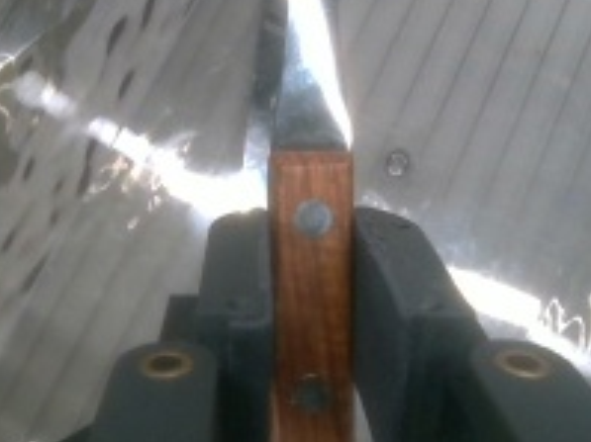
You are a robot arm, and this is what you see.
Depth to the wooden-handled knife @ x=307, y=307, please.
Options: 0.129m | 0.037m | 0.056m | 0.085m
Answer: 0.085m
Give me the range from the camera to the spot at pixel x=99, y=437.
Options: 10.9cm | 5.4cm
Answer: 5.4cm
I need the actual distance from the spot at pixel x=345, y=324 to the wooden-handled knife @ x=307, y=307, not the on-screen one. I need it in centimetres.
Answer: 0.6cm.
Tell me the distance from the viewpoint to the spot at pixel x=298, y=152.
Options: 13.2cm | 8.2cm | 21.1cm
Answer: 8.2cm
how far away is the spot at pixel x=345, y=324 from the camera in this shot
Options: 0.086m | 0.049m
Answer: 0.086m
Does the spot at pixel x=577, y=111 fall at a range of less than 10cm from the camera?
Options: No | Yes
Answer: No
